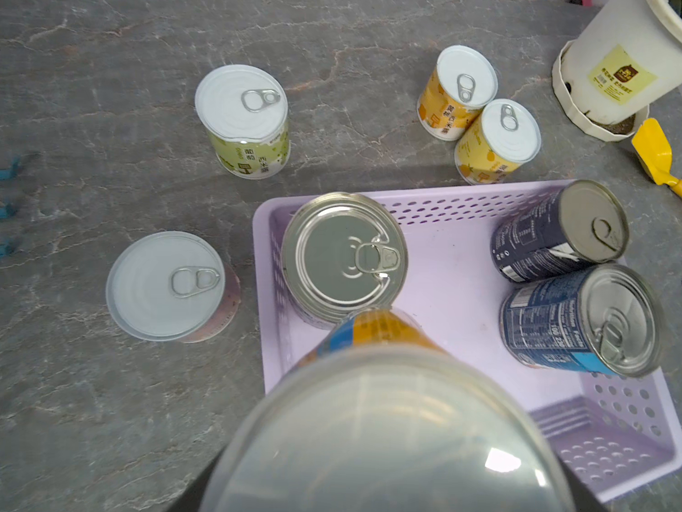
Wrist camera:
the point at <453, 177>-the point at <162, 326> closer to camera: the point at <162, 326>
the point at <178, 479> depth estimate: 10.4 inches
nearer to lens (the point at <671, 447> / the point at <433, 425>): the point at <433, 425>
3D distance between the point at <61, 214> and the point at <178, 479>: 9.3 inches
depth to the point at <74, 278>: 11.5 inches
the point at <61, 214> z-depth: 11.9 inches
